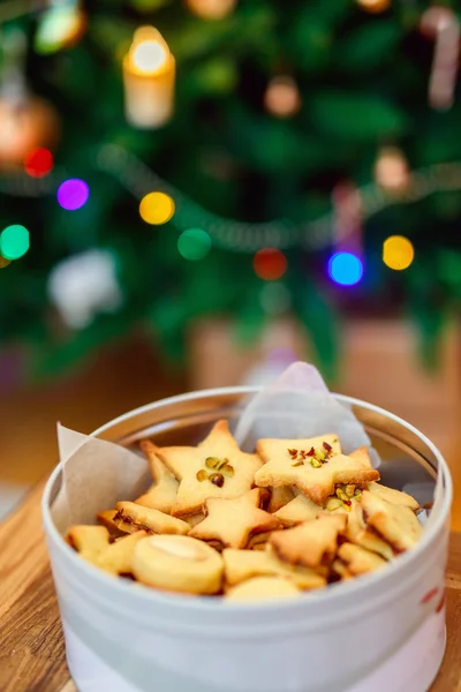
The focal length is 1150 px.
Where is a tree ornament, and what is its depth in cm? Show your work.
Pixel: (149, 80)
Edges: (149, 27), (149, 128)
Span in the image = 128 - 27 = 101 px
True span: about 9.0 cm
Distance from the camera = focal length * true span / span in the image = 1150 * 9.0 / 101 = 102.5 cm
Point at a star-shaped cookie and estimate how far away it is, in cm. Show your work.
Pixel: (310, 466)
Edges: (263, 460), (378, 474)
Span in the image = sqrt((378 - 263)^2 + (474 - 460)^2) = 116 px
True span: about 5.9 cm
Distance from the camera = focal length * true span / span in the image = 1150 * 5.9 / 116 = 58.5 cm
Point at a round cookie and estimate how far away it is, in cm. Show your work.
Pixel: (178, 564)
Edges: (134, 555), (221, 573)
Span in the image = sqrt((221 - 134)^2 + (573 - 555)^2) = 89 px
True span: about 4.0 cm
Distance from the camera = focal length * true span / span in the image = 1150 * 4.0 / 89 = 51.7 cm
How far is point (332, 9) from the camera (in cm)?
107.3
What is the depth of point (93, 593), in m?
0.493
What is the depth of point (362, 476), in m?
0.582
